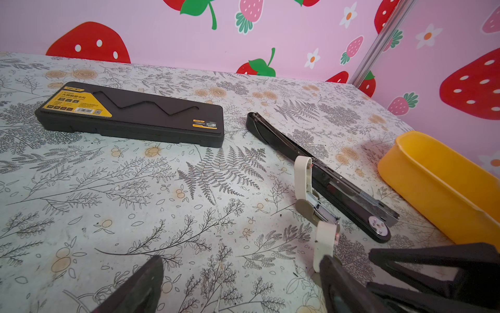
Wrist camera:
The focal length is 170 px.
- move needed by the fingertips to reach the yellow label seen at (75, 102), gripper frame
Reply in plain English.
- To touch the yellow label seen at (75, 102), the robot must shift its gripper 23.6 centimeters left, 4.9 centimeters up and 20.2 centimeters forward.
- In the direction the fingers point, how far is the long black stapler seen at (370, 214) ahead of the jaws? Reply in plain English.
- The long black stapler seen at (370, 214) lies ahead of the gripper tips, along the gripper axis, by 14.1 centimeters.
- Identify whether the long black stapler seen at (370, 214) is left or right of the gripper in the image. Reply in plain English.
- The lateral correction needed for the long black stapler seen at (370, 214) is to the right.
- Estimate the left/right move needed to align the gripper with the yellow tray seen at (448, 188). Reply in plain English.
- Measured left/right from the fingertips, the yellow tray sits 30.9 centimeters right.
